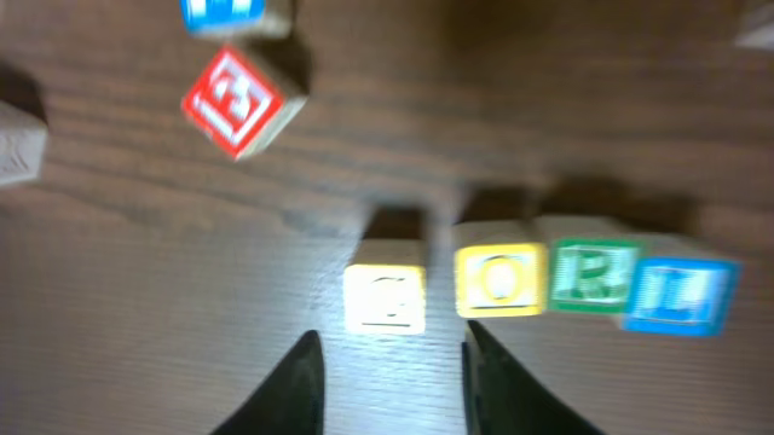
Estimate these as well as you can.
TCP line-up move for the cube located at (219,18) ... left 5.7 cm and up 7.7 cm
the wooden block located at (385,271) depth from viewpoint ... 15.4 cm
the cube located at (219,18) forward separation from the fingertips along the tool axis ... 7.9 cm
